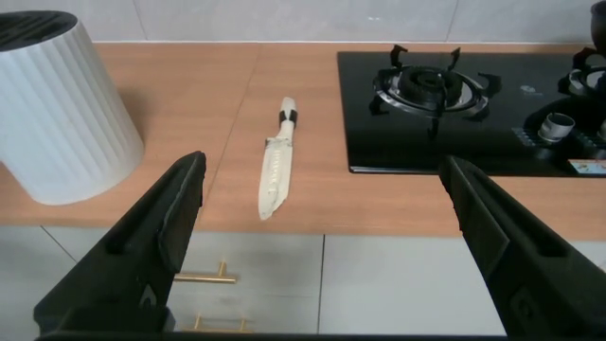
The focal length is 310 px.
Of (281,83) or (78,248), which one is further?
(281,83)

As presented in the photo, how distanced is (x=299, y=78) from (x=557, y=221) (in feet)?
1.560

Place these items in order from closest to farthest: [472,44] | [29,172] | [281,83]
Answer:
[29,172] < [281,83] < [472,44]

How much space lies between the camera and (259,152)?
46.8 cm

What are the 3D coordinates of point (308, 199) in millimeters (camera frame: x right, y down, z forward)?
(8, 39, 406)

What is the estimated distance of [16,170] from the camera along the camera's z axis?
0.347m

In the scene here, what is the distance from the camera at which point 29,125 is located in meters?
0.330

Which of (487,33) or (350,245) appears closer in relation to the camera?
(350,245)

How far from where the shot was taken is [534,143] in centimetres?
48.5

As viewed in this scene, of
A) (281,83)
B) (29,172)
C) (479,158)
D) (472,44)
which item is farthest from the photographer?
(472,44)

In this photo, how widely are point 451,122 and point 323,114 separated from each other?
215 millimetres

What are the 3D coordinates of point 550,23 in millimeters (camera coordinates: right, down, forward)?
(594, -349, 742)

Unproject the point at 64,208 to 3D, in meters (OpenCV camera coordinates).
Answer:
(-0.301, 0.051, 0.391)

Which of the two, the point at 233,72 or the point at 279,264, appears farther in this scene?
the point at 233,72

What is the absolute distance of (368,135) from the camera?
496 mm

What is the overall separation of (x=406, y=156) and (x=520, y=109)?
0.264 m

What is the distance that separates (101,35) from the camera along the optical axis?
0.811 metres

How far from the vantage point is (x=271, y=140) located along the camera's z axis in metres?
0.468

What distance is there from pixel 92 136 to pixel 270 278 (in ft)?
1.009

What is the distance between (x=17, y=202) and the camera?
39.7cm

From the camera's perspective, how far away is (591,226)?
0.377 meters

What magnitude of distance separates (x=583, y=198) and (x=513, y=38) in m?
0.536

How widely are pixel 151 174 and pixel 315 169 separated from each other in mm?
232
